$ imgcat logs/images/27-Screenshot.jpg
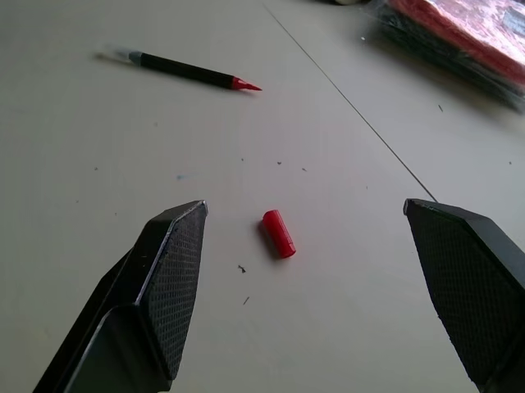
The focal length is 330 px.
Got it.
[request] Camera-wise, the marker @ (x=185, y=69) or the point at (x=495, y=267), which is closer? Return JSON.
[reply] {"value": "point at (x=495, y=267)"}
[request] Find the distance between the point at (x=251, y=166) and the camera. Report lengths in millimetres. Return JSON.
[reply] {"value_mm": 245}
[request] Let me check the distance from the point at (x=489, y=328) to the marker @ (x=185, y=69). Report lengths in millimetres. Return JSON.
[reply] {"value_mm": 283}
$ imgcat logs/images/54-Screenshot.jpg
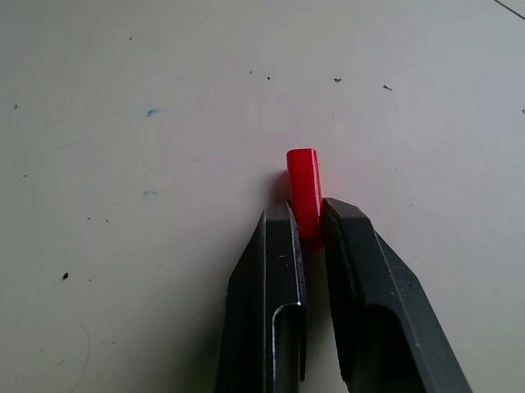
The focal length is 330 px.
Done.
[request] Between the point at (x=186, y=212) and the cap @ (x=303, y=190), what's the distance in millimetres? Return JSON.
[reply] {"value_mm": 40}
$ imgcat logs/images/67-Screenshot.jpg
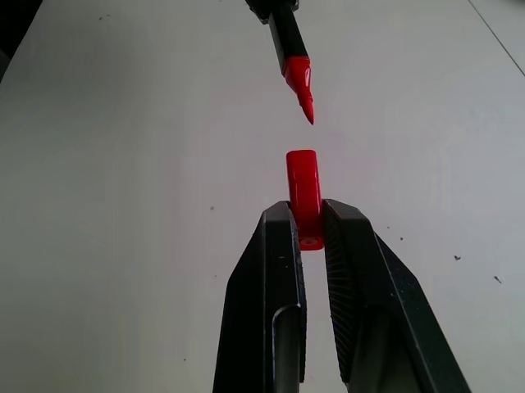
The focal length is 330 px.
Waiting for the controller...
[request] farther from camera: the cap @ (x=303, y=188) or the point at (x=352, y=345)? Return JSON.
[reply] {"value": "cap @ (x=303, y=188)"}
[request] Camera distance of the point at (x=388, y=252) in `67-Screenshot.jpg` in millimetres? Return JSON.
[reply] {"value_mm": 70}
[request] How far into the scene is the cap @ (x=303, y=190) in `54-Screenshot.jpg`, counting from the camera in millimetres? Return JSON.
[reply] {"value_mm": 97}
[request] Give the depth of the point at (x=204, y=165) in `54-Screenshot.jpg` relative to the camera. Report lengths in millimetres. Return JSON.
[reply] {"value_mm": 117}
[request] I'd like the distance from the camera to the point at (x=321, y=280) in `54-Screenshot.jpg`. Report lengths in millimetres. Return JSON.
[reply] {"value_mm": 96}
